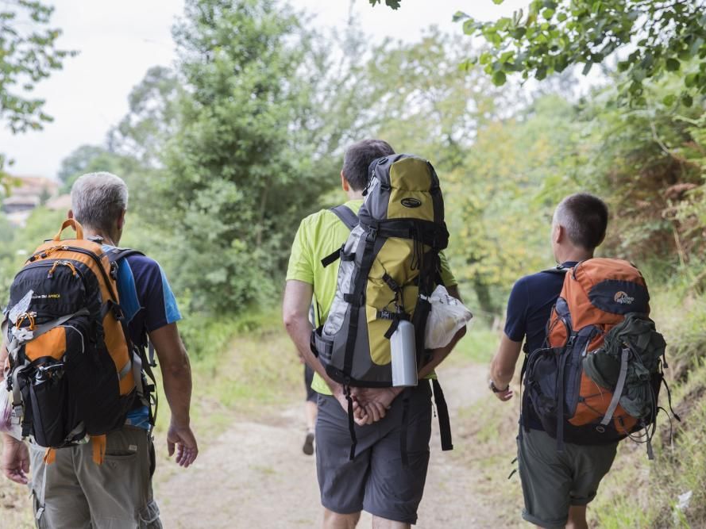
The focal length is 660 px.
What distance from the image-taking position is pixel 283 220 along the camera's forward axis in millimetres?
12082

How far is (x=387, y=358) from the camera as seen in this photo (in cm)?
257

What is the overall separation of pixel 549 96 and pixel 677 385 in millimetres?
38552

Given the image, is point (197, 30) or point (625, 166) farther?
point (197, 30)

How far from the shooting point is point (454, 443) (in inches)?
278

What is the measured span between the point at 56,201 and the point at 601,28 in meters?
67.6

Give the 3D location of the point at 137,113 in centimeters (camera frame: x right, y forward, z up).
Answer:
(-829, 2575, 584)

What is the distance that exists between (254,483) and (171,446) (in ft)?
11.1

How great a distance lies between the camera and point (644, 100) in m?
4.64

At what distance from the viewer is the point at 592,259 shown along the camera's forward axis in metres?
2.87

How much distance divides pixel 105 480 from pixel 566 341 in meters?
1.93

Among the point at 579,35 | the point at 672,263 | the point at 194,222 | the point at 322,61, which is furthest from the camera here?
the point at 322,61

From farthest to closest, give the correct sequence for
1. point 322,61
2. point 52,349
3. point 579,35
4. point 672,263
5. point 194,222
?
point 322,61 > point 194,222 > point 672,263 > point 579,35 > point 52,349

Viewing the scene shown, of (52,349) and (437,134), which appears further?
(437,134)

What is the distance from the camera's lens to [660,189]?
6.74 meters

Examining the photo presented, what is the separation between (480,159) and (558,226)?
13.5m

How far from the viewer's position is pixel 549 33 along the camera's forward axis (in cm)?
400

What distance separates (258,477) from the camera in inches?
248

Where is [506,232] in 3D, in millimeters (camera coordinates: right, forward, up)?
(3661, 15782, 759)

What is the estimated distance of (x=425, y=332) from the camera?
2667 millimetres

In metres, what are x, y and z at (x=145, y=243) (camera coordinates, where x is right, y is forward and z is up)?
(-3.81, 12.30, 0.39)

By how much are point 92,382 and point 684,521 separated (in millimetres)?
2983

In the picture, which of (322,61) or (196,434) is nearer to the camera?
(196,434)
